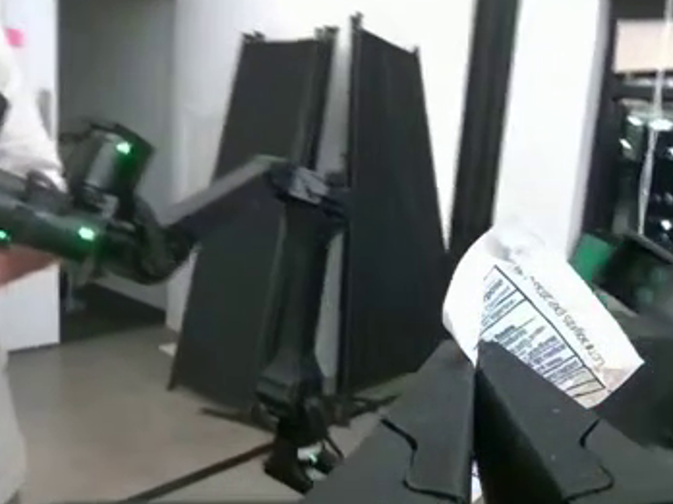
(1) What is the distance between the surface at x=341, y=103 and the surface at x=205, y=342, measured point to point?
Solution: That's roughly 1.37 metres.
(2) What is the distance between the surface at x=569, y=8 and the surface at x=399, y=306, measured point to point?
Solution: That's roughly 1.76 metres.
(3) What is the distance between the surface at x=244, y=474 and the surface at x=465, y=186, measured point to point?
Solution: That's roughly 2.33 metres.
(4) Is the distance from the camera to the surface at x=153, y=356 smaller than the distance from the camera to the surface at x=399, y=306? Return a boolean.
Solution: false
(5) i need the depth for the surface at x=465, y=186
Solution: I'd say 0.61 metres.
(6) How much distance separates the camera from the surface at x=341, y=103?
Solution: It's roughly 3.08 metres from the lens.
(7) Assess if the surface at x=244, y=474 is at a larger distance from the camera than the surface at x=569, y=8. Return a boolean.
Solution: false
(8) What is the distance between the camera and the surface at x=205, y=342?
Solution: I'd estimate 3.24 metres.
